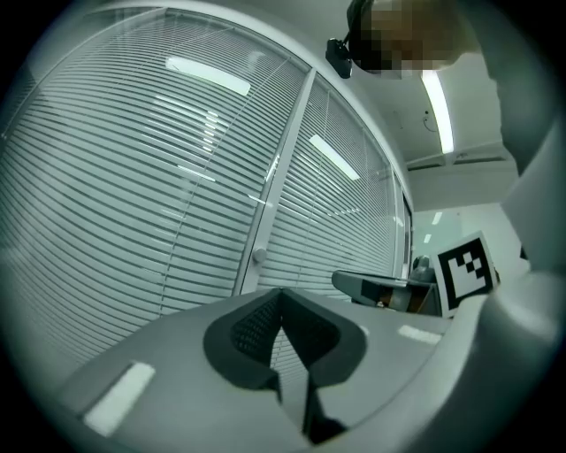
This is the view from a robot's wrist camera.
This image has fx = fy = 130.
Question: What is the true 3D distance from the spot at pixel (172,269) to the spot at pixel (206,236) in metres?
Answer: 0.103

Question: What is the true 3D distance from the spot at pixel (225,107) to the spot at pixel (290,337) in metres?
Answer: 0.535

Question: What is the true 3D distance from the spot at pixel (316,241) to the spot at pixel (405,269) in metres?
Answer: 1.747

